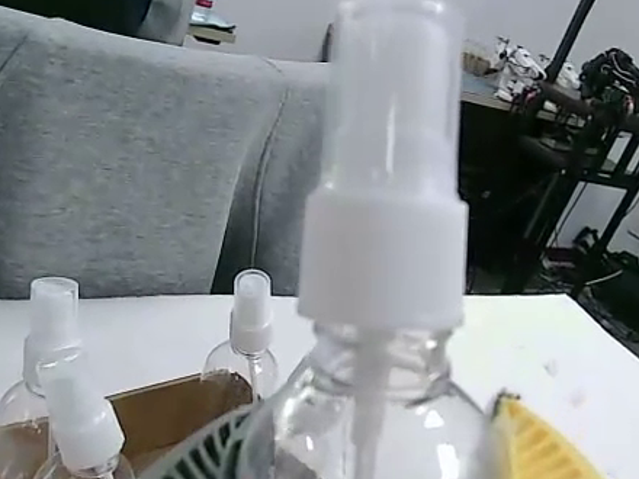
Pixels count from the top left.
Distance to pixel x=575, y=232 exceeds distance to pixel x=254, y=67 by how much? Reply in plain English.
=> The depth of pixel x=575, y=232 minus the depth of pixel x=254, y=67 comes out to 72.3 inches.
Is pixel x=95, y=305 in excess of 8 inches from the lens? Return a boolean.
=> True
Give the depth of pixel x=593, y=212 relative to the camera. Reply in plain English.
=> The depth of pixel x=593, y=212 is 90.2 inches.
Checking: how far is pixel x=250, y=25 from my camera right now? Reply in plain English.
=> The camera's distance to pixel x=250, y=25 comes out to 88.5 inches.
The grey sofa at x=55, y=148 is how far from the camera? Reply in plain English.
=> The z-distance from the camera to the grey sofa at x=55, y=148 is 18.2 inches.
